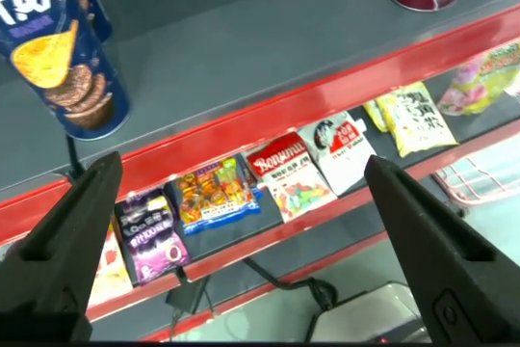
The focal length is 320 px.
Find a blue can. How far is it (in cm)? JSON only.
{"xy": [39, 32], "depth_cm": 19.2}
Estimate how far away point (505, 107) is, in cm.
74.4
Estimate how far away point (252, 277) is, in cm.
98.2
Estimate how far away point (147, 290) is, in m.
0.636
